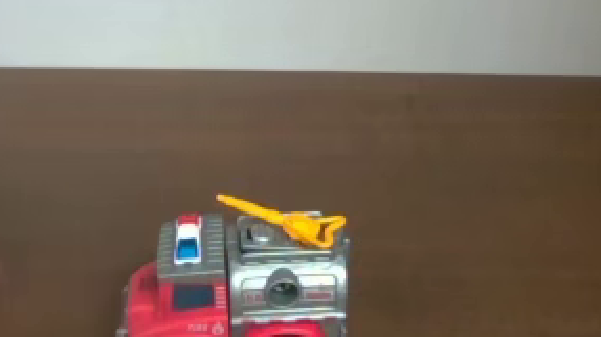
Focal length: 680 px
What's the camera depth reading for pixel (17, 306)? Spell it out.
Three hundred fifty-one millimetres

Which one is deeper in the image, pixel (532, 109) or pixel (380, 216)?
Pixel (532, 109)

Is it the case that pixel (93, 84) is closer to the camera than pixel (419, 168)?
No

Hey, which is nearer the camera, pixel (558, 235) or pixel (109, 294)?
Pixel (109, 294)

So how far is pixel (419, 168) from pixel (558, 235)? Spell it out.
One hundred six millimetres

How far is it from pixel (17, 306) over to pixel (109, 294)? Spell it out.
Forty-seven millimetres

